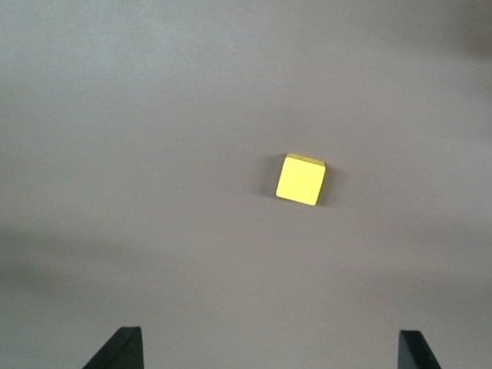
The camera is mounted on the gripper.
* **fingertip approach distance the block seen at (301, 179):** 0.363 m
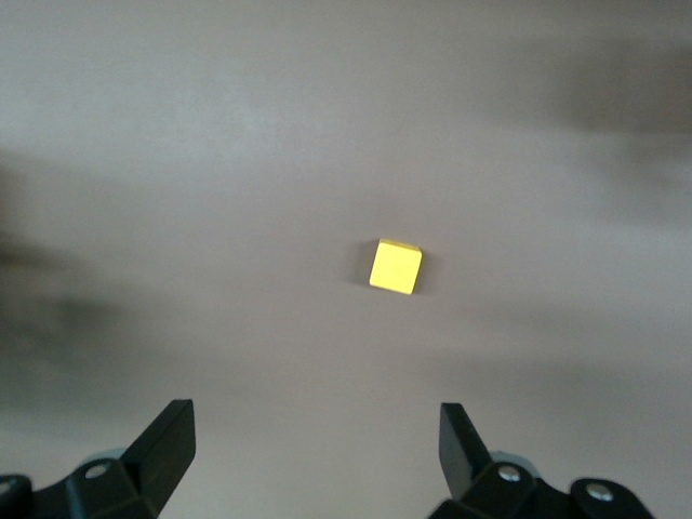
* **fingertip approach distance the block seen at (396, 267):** 0.309 m
